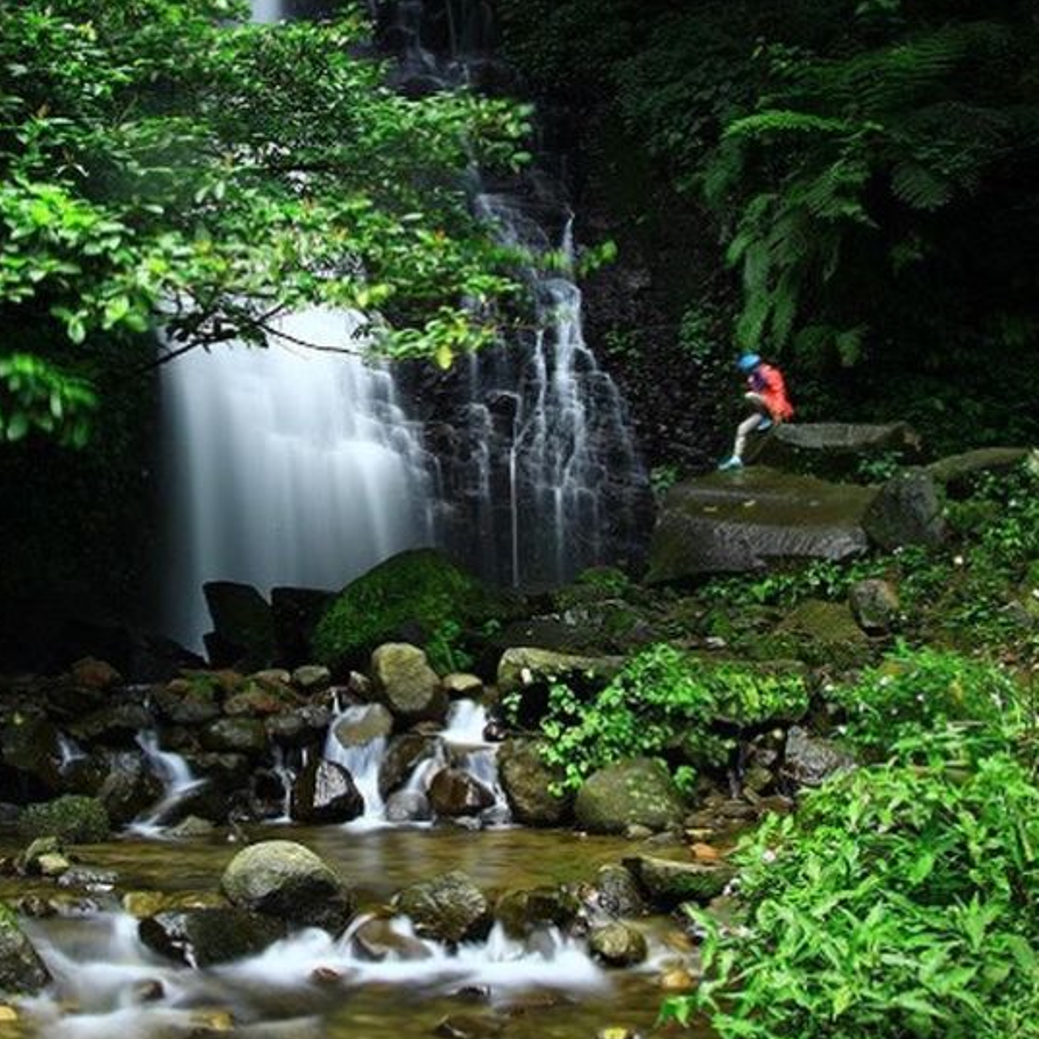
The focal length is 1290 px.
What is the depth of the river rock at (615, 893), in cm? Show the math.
Opposite edges: (618, 863), (618, 916)
True size ~ 23.9 cm
Size in pixels = 916 - 863 = 53 px
Depth = focal length * true size / size in pixels = 1290 * 23.9 / 53 = 581.7 cm
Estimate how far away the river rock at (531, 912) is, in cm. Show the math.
Opposite edges: (496, 919), (579, 904)
True size ~ 36.4 cm
Size in pixels = sqrt((579 - 496)**2 + (919 - 904)**2) = 84 px
Depth = focal length * true size / size in pixels = 1290 * 36.4 / 84 = 559.0 cm
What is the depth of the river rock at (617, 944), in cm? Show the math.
Opposite edges: (587, 944), (647, 944)
True size ~ 24.8 cm
Size in pixels = 647 - 587 = 60 px
Depth = focal length * true size / size in pixels = 1290 * 24.8 / 60 = 533.2 cm
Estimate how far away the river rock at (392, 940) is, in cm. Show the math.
Opposite edges: (351, 950), (429, 948)
True size ~ 32.9 cm
Size in pixels = sqrt((429 - 351)**2 + (950 - 948)**2) = 78 px
Depth = focal length * true size / size in pixels = 1290 * 32.9 / 78 = 544.1 cm
